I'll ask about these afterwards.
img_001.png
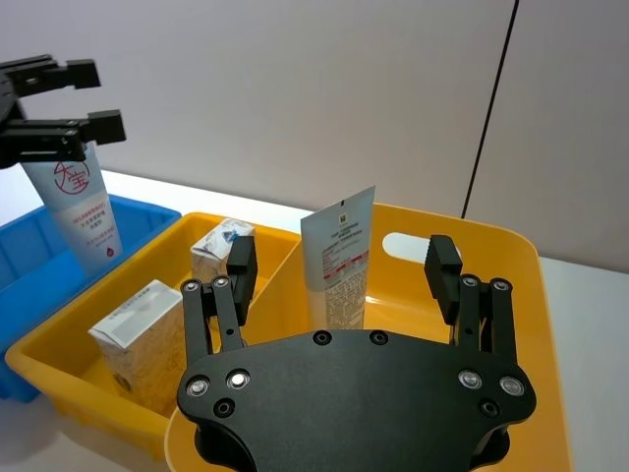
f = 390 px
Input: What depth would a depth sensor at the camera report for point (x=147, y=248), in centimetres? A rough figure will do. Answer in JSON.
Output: {"answer_cm": 41}
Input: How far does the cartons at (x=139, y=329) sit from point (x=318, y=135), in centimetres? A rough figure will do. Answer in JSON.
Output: {"answer_cm": 33}
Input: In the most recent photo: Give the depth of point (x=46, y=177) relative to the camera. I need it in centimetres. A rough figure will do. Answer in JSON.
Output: {"answer_cm": 35}
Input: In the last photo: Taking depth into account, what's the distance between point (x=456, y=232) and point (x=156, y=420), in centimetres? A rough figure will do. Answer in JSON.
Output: {"answer_cm": 29}
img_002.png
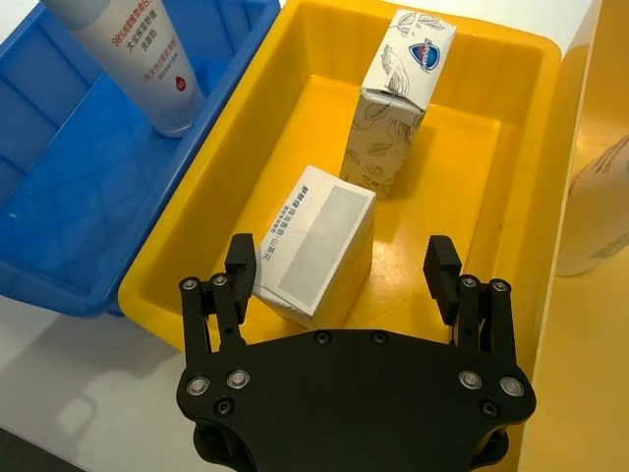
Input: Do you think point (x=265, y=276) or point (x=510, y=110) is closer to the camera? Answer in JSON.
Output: {"answer": "point (x=265, y=276)"}
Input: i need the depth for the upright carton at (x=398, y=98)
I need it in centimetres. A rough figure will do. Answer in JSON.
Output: {"answer_cm": 18}
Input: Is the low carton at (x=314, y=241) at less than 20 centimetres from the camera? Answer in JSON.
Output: {"answer": true}
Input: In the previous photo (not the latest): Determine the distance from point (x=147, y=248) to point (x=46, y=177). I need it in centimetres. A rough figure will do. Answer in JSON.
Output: {"answer_cm": 11}
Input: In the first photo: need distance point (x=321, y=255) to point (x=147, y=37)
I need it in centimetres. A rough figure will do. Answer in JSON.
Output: {"answer_cm": 46}
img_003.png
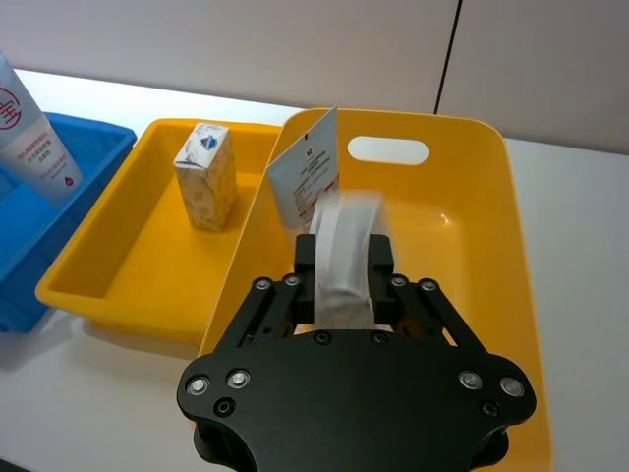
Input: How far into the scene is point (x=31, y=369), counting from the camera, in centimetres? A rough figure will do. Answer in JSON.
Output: {"answer_cm": 36}
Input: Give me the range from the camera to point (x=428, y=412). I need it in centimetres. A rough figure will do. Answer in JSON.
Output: {"answer_cm": 10}
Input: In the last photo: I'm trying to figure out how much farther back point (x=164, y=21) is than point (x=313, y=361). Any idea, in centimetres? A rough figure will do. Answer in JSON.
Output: {"answer_cm": 37}
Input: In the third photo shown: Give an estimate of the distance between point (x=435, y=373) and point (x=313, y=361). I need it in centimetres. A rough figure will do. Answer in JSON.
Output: {"answer_cm": 4}
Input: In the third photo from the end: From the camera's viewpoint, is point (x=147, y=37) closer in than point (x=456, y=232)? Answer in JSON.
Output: {"answer": false}
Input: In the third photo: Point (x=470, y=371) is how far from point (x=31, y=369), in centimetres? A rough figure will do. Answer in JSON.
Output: {"answer_cm": 40}
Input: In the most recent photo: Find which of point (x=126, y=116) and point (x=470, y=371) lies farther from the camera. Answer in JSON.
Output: {"answer": "point (x=126, y=116)"}
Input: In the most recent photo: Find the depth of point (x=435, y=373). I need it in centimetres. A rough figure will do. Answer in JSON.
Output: {"answer_cm": 11}
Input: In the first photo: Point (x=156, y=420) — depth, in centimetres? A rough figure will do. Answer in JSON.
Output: {"answer_cm": 26}
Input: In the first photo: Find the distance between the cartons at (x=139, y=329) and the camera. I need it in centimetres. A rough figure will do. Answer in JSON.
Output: {"answer_cm": 28}
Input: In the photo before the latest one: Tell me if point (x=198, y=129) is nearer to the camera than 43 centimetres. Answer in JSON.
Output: {"answer": true}
